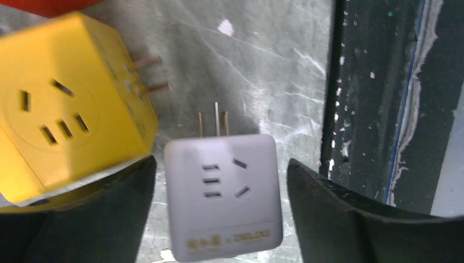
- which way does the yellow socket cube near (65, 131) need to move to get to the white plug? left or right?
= right
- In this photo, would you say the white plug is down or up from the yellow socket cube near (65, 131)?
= down
